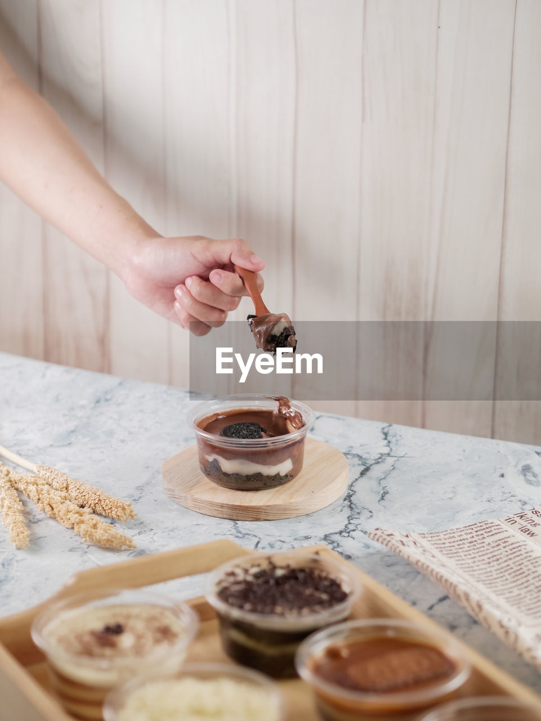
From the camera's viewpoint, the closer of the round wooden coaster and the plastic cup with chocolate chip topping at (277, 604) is the plastic cup with chocolate chip topping.
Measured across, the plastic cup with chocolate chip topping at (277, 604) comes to 0.093 meters.
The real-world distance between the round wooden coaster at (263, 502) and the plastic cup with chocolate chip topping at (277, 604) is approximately 0.203 meters.
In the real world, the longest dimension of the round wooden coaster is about 0.152 meters.
